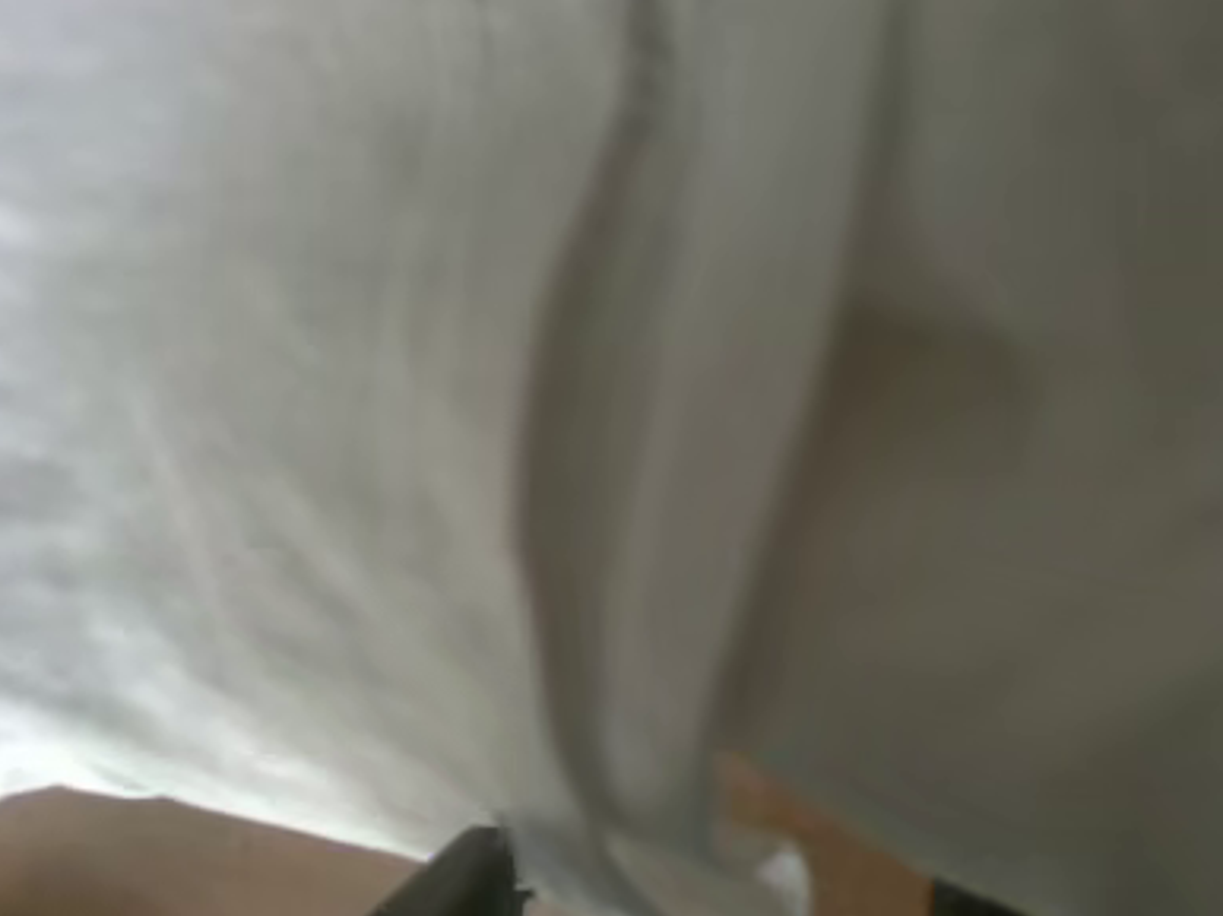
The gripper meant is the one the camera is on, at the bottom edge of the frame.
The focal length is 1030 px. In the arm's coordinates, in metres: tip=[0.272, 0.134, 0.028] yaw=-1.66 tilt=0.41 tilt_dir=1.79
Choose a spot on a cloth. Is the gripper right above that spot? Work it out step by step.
Cloth: at (736, 400)
Spot straight below the gripper: (841, 647)
Offset right in the image ~ -0.013 m
Offset up in the image ~ 0.031 m
Image right, in the arm's axes = (cos(yaw), sin(yaw)) = (cos(-1.66), sin(-1.66)) = (-0.089, -0.996)
Image up, in the arm's axes = (-sin(yaw), cos(yaw)) = (0.996, -0.089)
Move = offset right * image right + offset up * image up = -0.013 * (-0.089, -0.996) + 0.031 * (0.996, -0.089) = (0.032, 0.010) m
Target = tip + move = (0.272, 0.134) + (0.032, 0.010) = (0.304, 0.144) m
Distance to move = sqrt(0.032**2 + 0.010**2) = 0.034 m
Lined up (within 0.02 m)? 0.034 >= 0.02, so no
